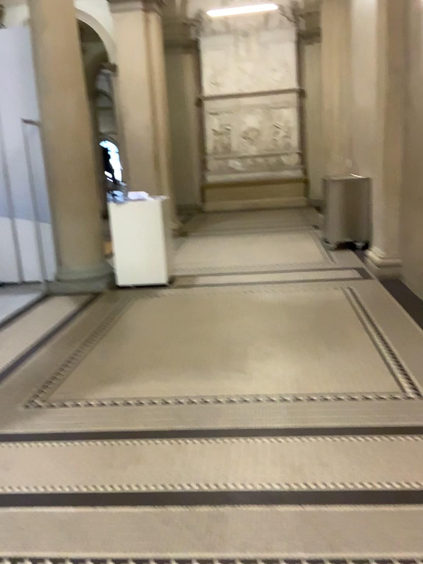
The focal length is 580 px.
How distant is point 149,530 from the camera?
2334mm

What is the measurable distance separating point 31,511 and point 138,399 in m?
1.24

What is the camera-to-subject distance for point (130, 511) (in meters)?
2.45

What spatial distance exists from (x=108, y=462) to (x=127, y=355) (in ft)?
5.20

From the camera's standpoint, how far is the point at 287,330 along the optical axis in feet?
15.4

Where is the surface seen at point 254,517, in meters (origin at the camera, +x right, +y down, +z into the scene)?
(0.17, 0.94, 2.32)

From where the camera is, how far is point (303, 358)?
4136mm

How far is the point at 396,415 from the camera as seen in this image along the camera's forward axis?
317 cm

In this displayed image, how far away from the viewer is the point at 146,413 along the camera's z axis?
343 cm

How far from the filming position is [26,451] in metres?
3.03

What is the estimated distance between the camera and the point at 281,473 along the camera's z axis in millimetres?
2678

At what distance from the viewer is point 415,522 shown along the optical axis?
7.28 ft

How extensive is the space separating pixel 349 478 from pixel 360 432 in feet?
1.56

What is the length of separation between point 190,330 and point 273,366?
1.03 metres

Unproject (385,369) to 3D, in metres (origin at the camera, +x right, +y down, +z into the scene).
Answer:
(1.15, 0.58, 3.84)

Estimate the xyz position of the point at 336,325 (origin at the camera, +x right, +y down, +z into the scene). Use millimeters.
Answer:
(1021, 355, 4762)
